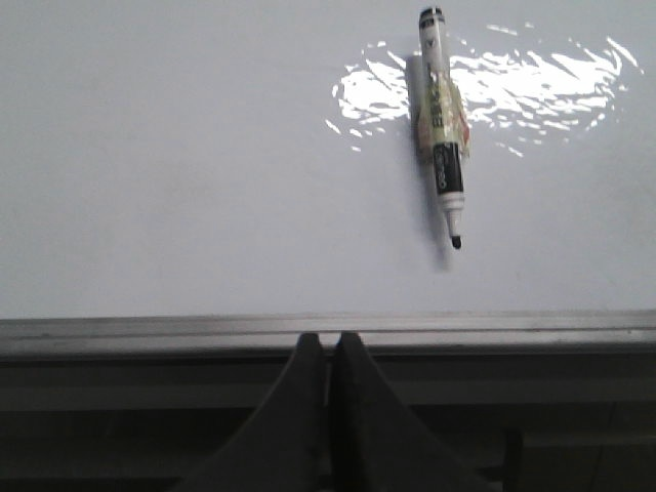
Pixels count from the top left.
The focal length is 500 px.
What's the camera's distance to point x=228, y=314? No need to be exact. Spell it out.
Twenty-eight centimetres.

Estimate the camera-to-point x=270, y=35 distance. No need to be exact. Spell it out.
Thirty-two centimetres.

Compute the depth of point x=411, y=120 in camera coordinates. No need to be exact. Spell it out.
Thirty-one centimetres.

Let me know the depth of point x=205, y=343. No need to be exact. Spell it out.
Twenty-seven centimetres.

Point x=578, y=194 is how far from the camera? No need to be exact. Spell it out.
Thirty centimetres.

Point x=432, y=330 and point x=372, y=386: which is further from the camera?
Point x=432, y=330.

